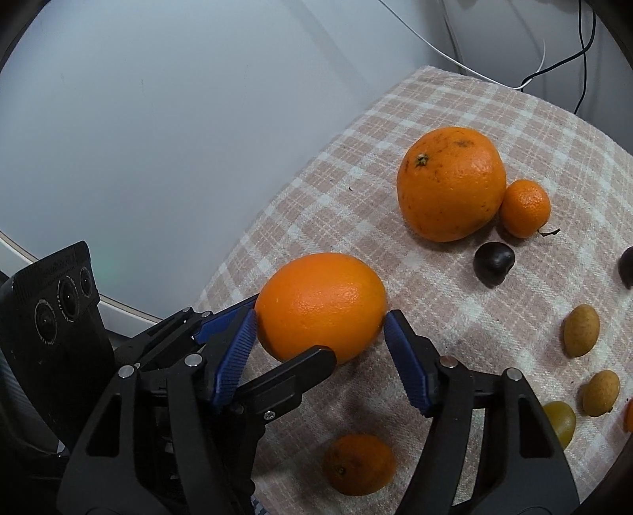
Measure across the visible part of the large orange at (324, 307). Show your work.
Physical size ≈ 6.6 cm
Opposite edges: (255, 303), (386, 311)
Size in the image = √((386 - 255)² + (311 - 303)²) = 131 px
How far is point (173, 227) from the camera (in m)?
0.209
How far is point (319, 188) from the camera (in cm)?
22.3
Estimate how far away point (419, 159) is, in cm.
11.8
